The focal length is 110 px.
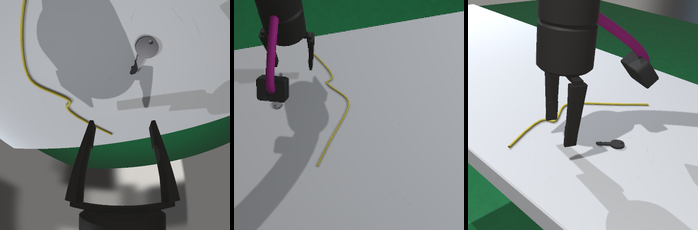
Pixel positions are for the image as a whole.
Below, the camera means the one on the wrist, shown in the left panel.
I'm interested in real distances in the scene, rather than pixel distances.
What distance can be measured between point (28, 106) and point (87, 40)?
0.165 m

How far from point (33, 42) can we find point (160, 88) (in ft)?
0.524

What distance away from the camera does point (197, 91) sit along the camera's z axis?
0.111 m

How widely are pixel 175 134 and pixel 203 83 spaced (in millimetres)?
2131

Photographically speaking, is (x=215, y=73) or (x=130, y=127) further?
(x=130, y=127)

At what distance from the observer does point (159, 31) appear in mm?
67

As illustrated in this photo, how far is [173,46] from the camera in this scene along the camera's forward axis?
76 millimetres

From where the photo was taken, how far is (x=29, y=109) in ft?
0.528

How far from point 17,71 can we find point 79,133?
0.556 feet

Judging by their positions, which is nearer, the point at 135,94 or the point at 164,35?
the point at 164,35

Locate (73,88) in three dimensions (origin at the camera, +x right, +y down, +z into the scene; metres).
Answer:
(-0.053, -0.033, 0.125)

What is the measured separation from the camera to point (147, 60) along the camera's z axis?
92mm

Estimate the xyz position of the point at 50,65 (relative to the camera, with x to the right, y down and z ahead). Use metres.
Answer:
(-0.076, -0.057, 0.098)

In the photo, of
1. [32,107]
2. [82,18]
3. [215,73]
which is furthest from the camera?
[32,107]

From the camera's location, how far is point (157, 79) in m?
0.107

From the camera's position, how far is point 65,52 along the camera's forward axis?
88 millimetres

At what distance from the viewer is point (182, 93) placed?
11.8 centimetres
